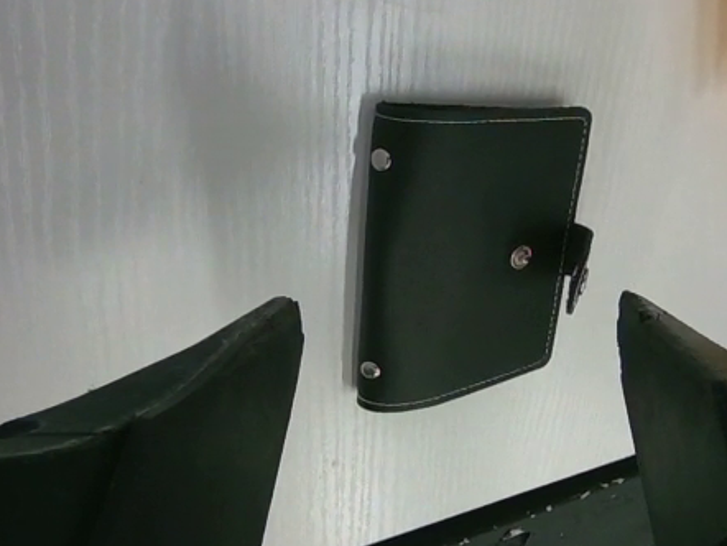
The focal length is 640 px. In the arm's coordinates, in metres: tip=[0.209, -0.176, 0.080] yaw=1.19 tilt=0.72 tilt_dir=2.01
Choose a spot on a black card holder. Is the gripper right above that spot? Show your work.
Black card holder: at (474, 240)
Spot straight below the gripper: (349, 225)
Offset right in the picture: about 0.038 m
Offset up in the picture: about -0.009 m
Picture right, in the arm's axes = (cos(yaw), sin(yaw)) = (cos(1.19), sin(1.19)) = (0.372, 0.928)
Picture up, in the arm's axes = (-sin(yaw), cos(yaw)) = (-0.928, 0.372)
Move = offset right * picture right + offset up * picture up = 0.038 * (0.372, 0.928) + (-0.009) * (-0.928, 0.372) = (0.022, 0.032) m
Goal = tip + move = (0.209, -0.176) + (0.022, 0.032) = (0.231, -0.144) m
Length of the move = sqrt(0.022^2 + 0.032^2) = 0.039 m
Lined up (within 0.02 m)? 0.039 >= 0.02, so no
